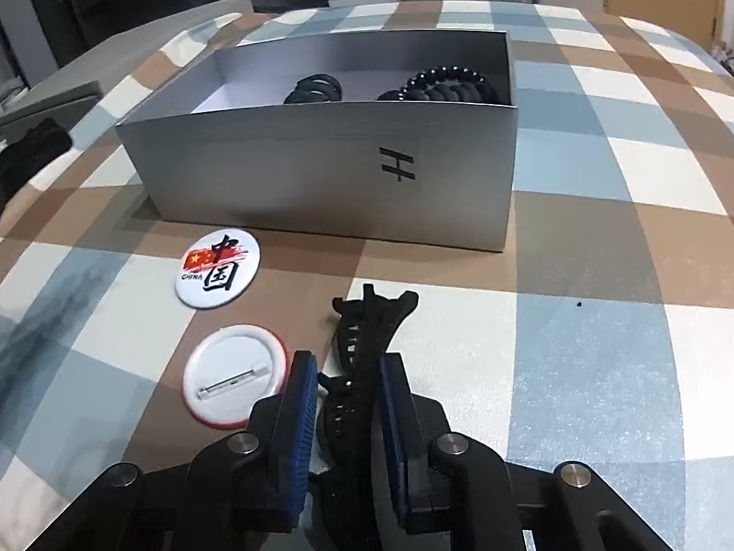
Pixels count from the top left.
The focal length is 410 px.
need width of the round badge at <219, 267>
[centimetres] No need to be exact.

4 cm

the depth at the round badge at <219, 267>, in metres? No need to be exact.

0.17 m

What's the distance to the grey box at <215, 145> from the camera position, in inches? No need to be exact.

6 in

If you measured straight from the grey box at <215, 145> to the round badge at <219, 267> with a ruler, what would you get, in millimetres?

53 mm

